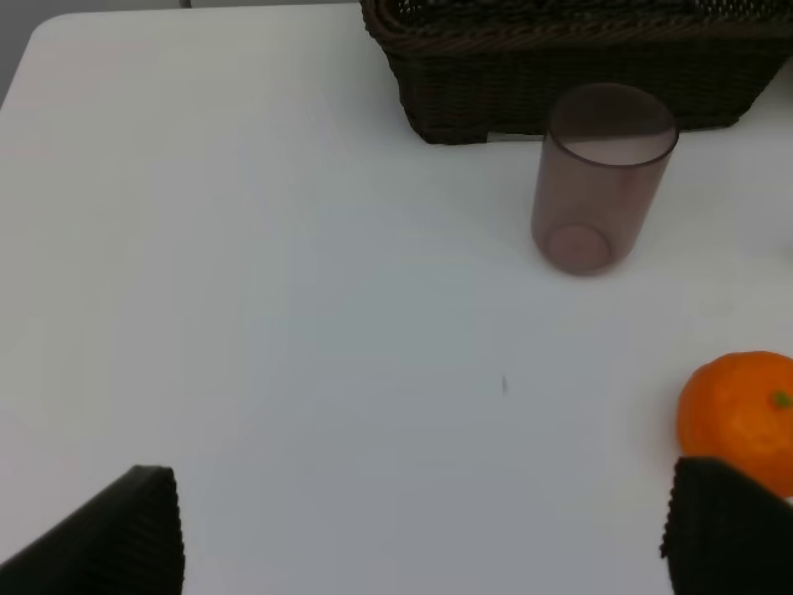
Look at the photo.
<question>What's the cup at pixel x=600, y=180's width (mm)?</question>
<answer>Around 65 mm, I'd say.</answer>
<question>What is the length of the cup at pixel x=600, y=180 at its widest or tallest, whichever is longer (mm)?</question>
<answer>My estimate is 116 mm.</answer>
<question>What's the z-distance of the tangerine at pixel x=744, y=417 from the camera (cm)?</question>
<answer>Approximately 35.8 cm.</answer>
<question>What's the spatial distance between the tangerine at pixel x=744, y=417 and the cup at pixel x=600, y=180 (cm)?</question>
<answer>The distance is about 13.6 cm.</answer>
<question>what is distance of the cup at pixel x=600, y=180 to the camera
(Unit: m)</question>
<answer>About 0.398 m from the camera.</answer>
